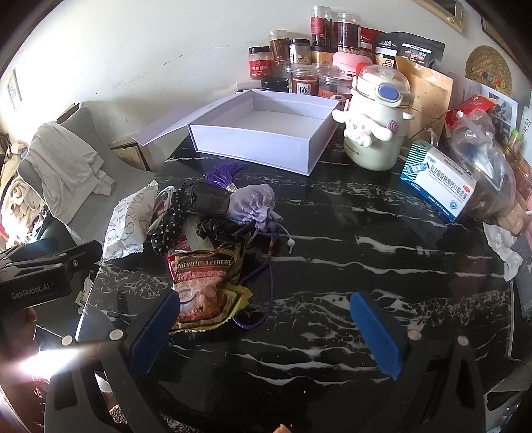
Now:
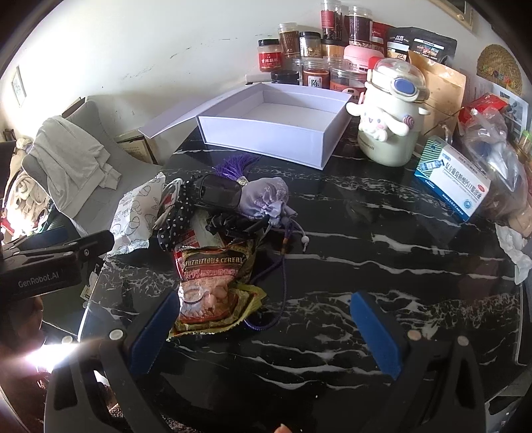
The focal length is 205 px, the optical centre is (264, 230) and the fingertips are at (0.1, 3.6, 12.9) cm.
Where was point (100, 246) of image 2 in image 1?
[89, 257]
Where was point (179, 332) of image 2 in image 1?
[172, 330]
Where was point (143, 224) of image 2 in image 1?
[137, 229]
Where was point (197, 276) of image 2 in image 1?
[189, 278]
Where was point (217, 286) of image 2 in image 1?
[206, 287]
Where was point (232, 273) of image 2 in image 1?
[220, 274]
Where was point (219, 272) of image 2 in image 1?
[209, 274]
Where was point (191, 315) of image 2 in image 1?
[183, 314]
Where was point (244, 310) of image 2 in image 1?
[233, 309]
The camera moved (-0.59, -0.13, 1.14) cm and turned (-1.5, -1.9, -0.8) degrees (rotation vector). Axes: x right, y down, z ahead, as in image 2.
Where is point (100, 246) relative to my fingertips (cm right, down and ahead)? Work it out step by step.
Match in image 1: (89, 257)
Lens distortion: too large to triangulate
Depth: about 12.7 cm
Right of the camera: about -13.5 cm
Down from the camera: about 1.4 cm
Offset = (right, down, depth) - fingertips = (-13.5, 1.4, 12.7) - (0.1, 3.6, 12.9) = (-13.6, -2.2, -0.2) cm
Between the fingers? no
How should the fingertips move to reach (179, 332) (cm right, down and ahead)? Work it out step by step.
Match in image 1: (172, 330)
Lens distortion: too large to triangulate
Depth: about 13.8 cm
Right of the camera: about -6.8 cm
Down from the camera: about 8.1 cm
Offset = (right, down, depth) - fingertips = (-6.8, 8.1, 13.8) - (0.1, 3.6, 12.9) = (-6.9, 4.5, 0.9) cm
Between the fingers? no
